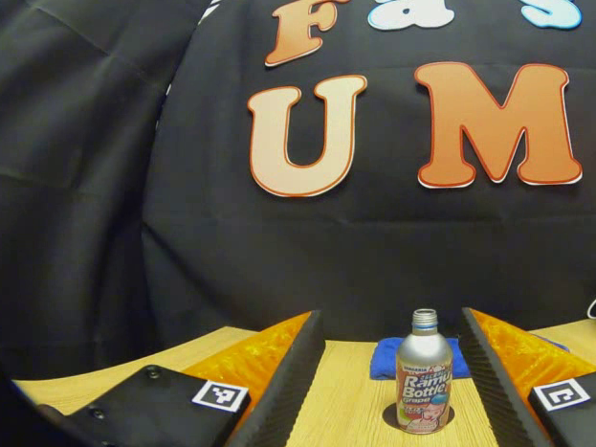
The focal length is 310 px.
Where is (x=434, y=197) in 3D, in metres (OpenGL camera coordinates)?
(0.265, 0.054, -0.551)

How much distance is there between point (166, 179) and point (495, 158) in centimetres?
83.4

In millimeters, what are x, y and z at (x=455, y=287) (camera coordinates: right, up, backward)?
(305, -156, -543)

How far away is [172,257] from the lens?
0.79 meters

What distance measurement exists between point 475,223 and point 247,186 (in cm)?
52.4

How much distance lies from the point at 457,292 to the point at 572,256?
0.887ft

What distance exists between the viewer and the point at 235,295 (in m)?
0.73

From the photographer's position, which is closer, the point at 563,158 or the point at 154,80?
the point at 563,158

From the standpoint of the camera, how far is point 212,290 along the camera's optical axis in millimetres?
755

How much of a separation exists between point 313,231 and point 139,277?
524 millimetres

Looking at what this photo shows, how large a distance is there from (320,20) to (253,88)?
0.32m

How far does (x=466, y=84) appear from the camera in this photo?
521mm

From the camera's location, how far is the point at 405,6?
1.989 ft

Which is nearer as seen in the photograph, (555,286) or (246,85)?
(555,286)

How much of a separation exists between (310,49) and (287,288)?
2.359 feet

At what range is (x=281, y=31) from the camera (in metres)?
0.80

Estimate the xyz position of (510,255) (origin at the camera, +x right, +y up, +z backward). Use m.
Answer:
(0.409, -0.085, -0.496)

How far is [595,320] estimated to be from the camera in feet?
1.38

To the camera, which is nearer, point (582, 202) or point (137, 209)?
point (582, 202)

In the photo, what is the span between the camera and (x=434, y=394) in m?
0.25

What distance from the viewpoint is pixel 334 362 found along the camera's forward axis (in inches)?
21.31
